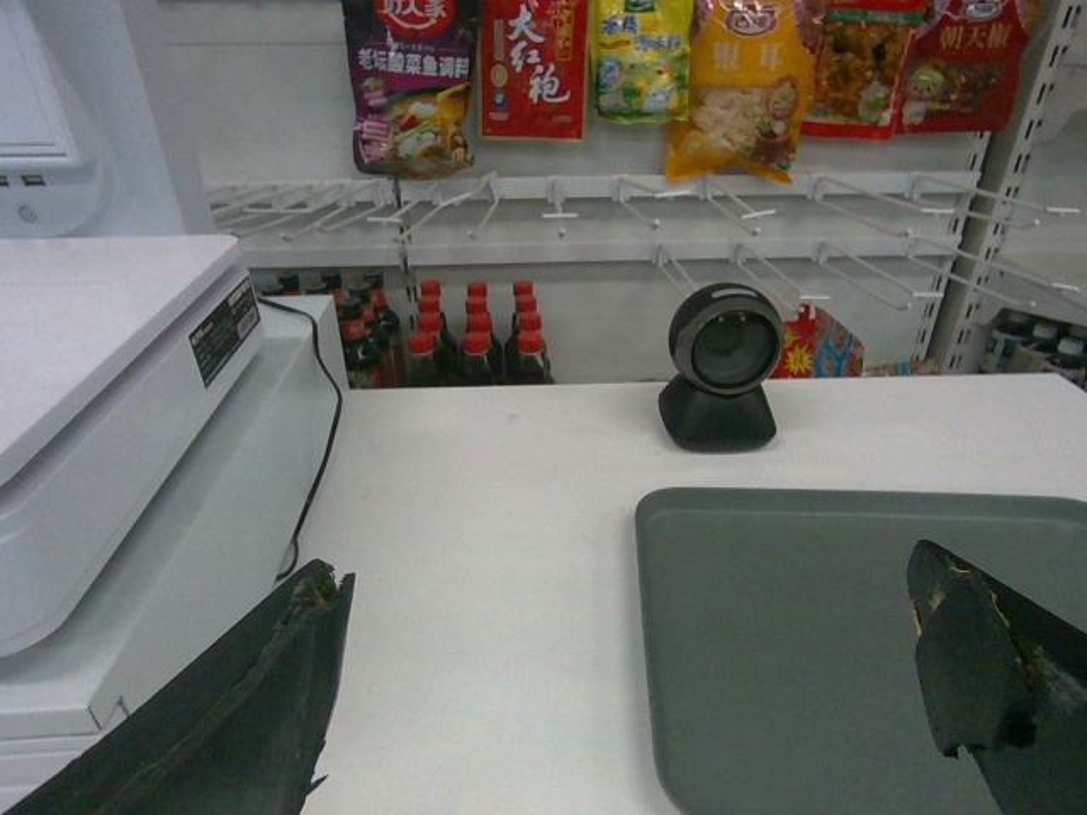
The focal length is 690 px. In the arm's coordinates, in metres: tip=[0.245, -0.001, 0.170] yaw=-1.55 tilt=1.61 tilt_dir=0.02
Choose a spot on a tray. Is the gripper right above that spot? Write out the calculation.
Tray: pixel (787, 708)
Spot straight below the gripper: below the picture
Error right in the picture ≈ 0.113 m
Error up in the picture ≈ 0.164 m
Picture right, in the arm's axes = (cos(yaw), sin(yaw)) = (cos(-1.55), sin(-1.55)) = (0.021, -1.000)
Picture up, in the arm's axes = (-sin(yaw), cos(yaw)) = (1.000, 0.021)
Move = error right * picture right + error up * picture up = 0.113 * (0.021, -1.000) + 0.164 * (1.000, 0.021) = (0.166, -0.110) m
Target = tip + move = (0.245, -0.001) + (0.166, -0.110) = (0.411, -0.111) m
Distance to move = sqrt(0.166^2 + (-0.110)^2) = 0.199 m
Lined up (within 0.02 m)? 0.199 >= 0.02, so no
